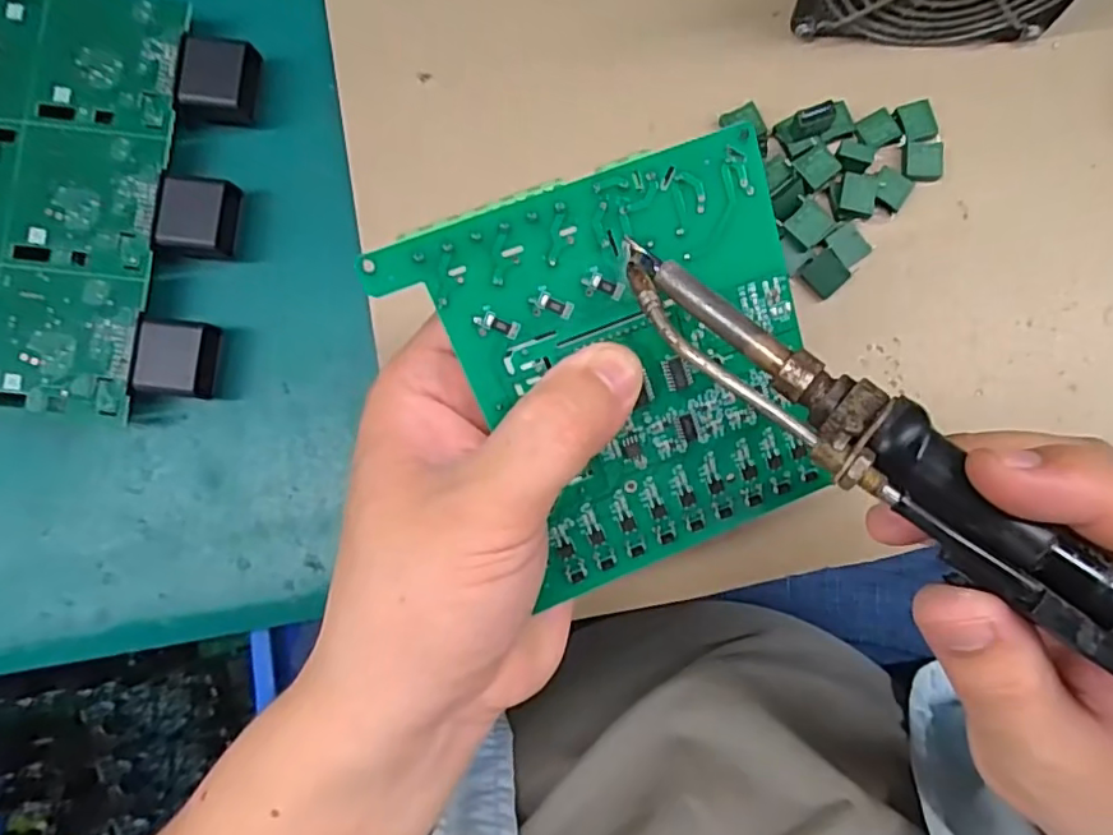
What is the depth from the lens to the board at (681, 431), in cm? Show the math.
Opposite edges: (364, 292), (755, 136)
Real size across the line of sight ≈ 12.2 cm
Size in pixels = √((755 - 364)² + (292 - 136)²) = 421 px
Focal length ≈ 720 px
Distance from the camera = focal length · real size / size in pixels = 720 · 12.2 / 421 = 20.9 cm
